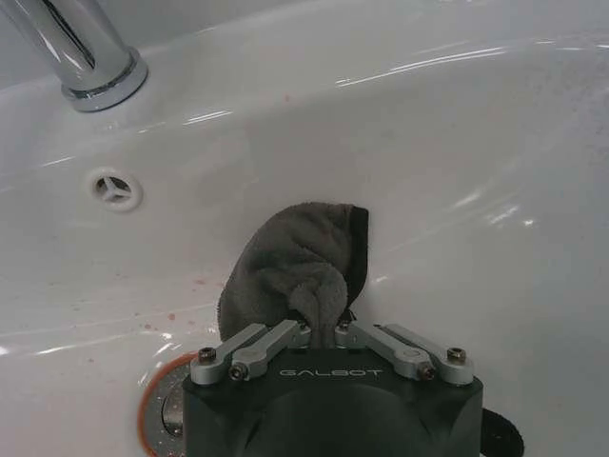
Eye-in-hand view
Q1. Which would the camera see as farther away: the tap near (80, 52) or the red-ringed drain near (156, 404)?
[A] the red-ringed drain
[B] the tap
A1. A

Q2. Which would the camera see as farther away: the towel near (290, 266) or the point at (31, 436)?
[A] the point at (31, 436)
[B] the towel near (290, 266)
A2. A

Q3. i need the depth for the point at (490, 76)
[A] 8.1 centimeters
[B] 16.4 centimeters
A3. B

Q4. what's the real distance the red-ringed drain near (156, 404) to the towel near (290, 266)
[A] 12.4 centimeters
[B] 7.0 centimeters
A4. A

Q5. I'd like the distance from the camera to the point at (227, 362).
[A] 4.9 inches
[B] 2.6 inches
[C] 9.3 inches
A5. A

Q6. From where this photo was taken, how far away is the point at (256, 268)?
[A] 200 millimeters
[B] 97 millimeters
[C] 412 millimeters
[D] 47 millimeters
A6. A

